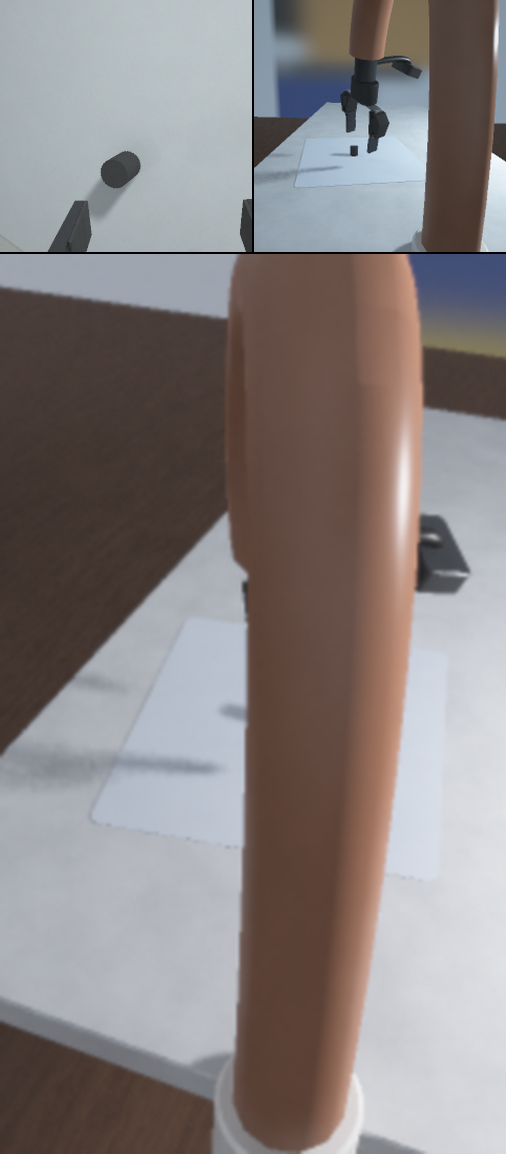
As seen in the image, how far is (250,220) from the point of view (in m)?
0.153

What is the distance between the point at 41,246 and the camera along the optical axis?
0.953 ft

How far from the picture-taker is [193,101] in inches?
8.37

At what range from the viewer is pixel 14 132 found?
27.9cm

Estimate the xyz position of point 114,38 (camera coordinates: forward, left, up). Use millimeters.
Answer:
(228, 7, 60)

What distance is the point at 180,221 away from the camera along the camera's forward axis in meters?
0.231

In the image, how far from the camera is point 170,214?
23.4 cm

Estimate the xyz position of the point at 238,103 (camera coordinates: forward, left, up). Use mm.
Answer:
(201, -72, 14)

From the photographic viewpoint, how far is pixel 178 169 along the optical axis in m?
0.225

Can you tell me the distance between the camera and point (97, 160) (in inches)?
9.89

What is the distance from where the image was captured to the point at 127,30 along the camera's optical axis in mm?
223
